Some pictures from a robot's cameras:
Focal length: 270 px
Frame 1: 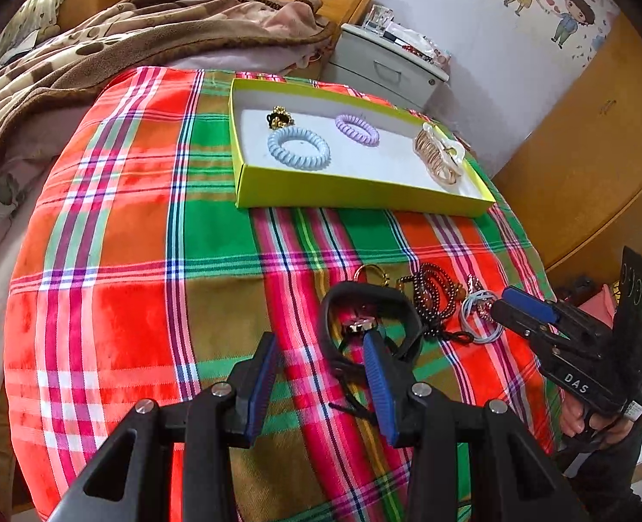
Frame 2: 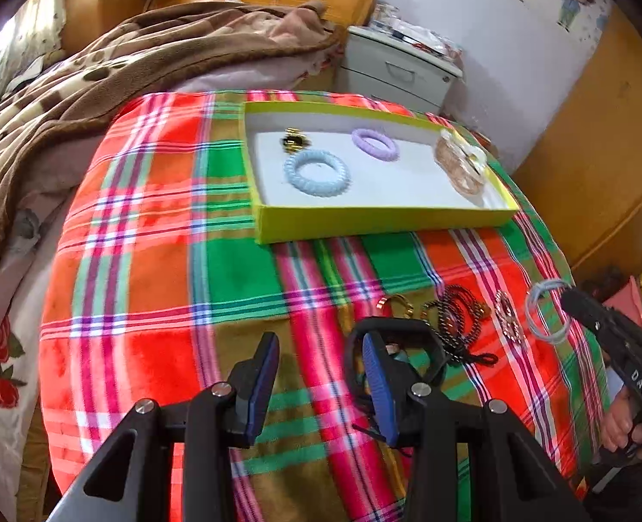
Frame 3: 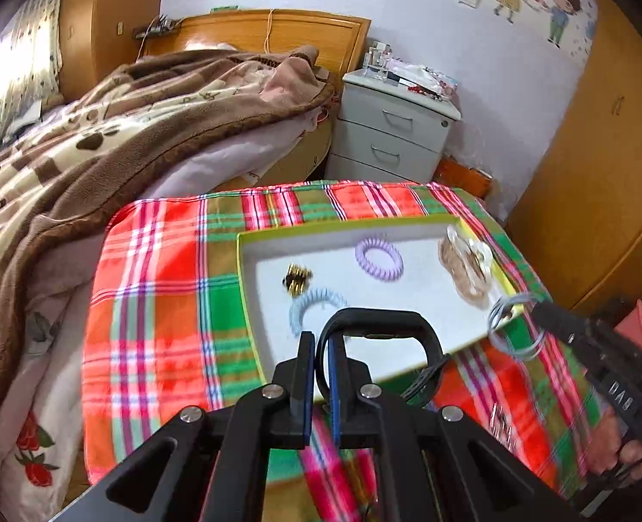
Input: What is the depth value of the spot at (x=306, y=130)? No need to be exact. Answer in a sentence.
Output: In camera coordinates, the spot at (x=306, y=130) has a depth of 73 cm.
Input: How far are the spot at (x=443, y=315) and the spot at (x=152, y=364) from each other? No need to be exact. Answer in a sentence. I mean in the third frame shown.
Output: As the crow flies, the spot at (x=443, y=315) to the spot at (x=152, y=364) is 27 cm.
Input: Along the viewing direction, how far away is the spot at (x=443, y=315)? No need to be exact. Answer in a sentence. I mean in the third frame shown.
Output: The spot at (x=443, y=315) appears at a camera distance of 24 cm.
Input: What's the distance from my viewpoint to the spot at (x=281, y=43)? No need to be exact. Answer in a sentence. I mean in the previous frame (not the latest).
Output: The scene depth at the spot at (x=281, y=43) is 50 cm.
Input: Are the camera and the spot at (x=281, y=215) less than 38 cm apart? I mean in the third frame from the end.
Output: Yep
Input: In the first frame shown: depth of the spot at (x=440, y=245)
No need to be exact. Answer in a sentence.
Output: The spot at (x=440, y=245) lies at roughly 22 cm from the camera.
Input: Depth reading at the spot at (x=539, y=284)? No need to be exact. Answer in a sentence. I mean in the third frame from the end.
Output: The spot at (x=539, y=284) is at a depth of 28 cm.
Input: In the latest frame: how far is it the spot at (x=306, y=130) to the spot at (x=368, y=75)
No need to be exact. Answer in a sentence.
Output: The spot at (x=368, y=75) lies at a distance from the spot at (x=306, y=130) of about 31 cm.
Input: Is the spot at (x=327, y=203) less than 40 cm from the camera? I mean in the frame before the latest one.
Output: Yep
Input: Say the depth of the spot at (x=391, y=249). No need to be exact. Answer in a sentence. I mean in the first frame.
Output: The spot at (x=391, y=249) appears at a camera distance of 19 cm.
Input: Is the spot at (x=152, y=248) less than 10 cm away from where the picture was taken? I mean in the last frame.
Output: Nope
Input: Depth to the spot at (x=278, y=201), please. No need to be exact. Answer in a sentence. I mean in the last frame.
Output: Seen from the camera, the spot at (x=278, y=201) lies at a depth of 31 cm.
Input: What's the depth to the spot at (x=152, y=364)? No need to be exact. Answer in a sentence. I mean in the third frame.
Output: In camera coordinates, the spot at (x=152, y=364) has a depth of 16 cm.
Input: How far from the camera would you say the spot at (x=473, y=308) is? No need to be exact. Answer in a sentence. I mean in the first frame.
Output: In camera coordinates, the spot at (x=473, y=308) has a depth of 19 cm.
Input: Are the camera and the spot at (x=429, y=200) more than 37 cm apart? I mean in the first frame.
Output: Nope
